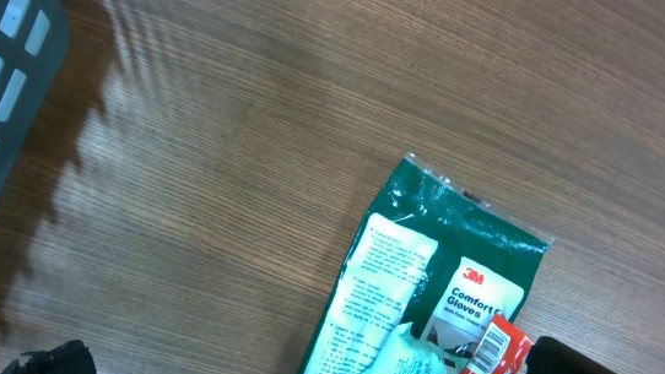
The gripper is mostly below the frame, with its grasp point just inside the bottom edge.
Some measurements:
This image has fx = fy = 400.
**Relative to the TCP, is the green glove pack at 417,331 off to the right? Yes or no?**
Yes

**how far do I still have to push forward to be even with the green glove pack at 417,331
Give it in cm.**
Around 14 centimetres forward.

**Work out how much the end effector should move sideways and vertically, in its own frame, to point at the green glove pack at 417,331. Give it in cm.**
It's 7 centimetres right and 11 centimetres down in the gripper's frame.

